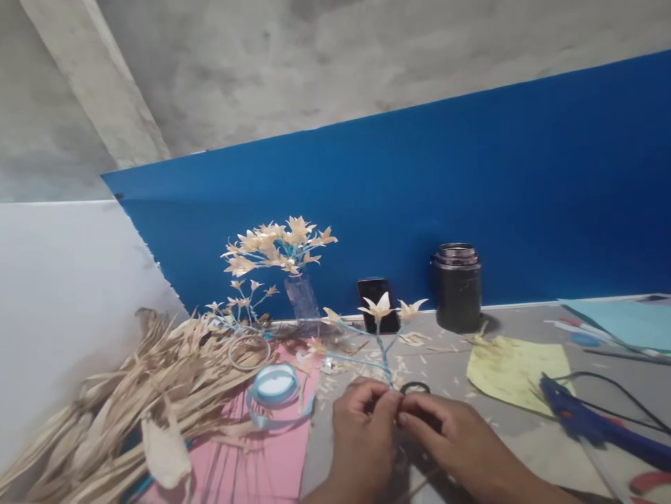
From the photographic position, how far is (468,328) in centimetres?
51.5

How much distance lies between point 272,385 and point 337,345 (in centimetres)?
17.0

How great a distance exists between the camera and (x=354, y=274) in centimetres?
55.0

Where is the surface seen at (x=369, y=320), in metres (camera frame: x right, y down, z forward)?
(0.078, 0.214, 0.533)

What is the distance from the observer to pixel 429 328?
0.539 m

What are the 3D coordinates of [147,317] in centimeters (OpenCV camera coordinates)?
(-43.4, 20.1, 46.5)

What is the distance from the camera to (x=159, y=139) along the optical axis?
1829 millimetres

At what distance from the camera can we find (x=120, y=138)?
5.797 ft

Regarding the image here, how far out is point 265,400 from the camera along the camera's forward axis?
0.372m

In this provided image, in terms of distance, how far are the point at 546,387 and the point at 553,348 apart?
13.2 cm

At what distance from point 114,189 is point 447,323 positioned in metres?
0.850

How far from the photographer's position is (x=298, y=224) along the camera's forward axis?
0.399m

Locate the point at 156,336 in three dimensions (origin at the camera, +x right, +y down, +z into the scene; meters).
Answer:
(-0.403, 0.253, 0.457)

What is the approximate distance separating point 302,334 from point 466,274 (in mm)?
411

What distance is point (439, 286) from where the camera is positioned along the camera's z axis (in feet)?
1.648

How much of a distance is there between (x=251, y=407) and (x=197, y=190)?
56.6 centimetres

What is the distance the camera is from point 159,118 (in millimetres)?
1888

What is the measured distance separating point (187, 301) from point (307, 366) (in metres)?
0.423

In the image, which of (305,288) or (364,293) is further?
(364,293)
